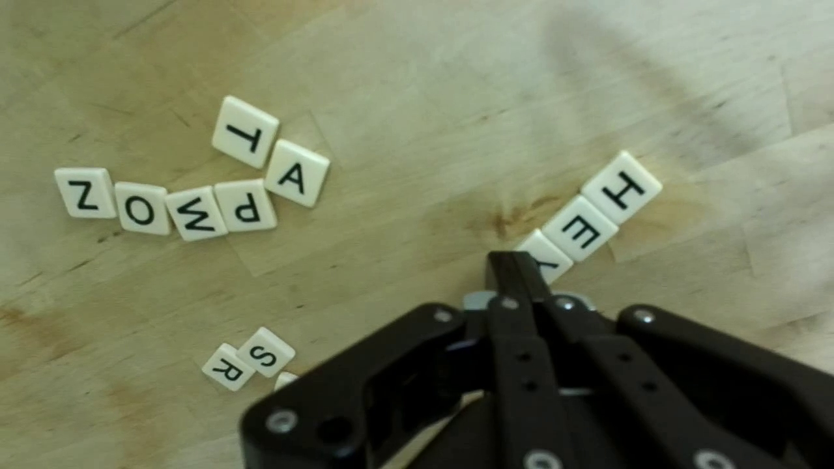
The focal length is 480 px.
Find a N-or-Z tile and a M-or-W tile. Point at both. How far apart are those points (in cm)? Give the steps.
N-or-Z tile: at (86, 194), depth ≈ 17.6 cm
M-or-W tile: at (195, 213), depth ≈ 17.4 cm
Gap across the image ≈ 4.1 cm
Depth gap = 17.6 - 17.4 = 0.2 cm
Straight-line distance = √(gap across the image² + depth gap²) = √(4.1² + 0.2²) = 4.1 cm
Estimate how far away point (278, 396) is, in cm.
9.2
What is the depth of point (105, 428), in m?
0.24
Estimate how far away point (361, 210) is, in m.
0.17
